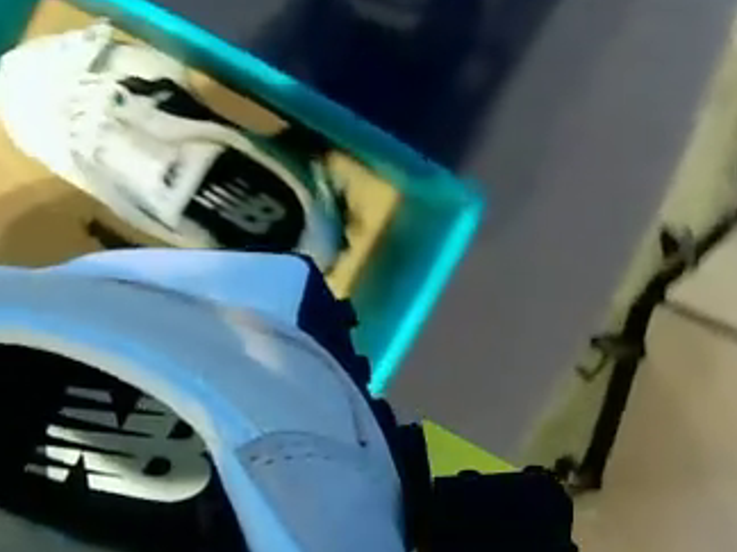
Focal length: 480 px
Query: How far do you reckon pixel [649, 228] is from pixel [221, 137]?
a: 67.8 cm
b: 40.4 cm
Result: b
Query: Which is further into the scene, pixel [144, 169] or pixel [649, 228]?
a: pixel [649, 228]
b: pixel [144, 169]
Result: a
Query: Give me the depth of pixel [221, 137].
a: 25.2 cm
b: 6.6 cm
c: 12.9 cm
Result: a
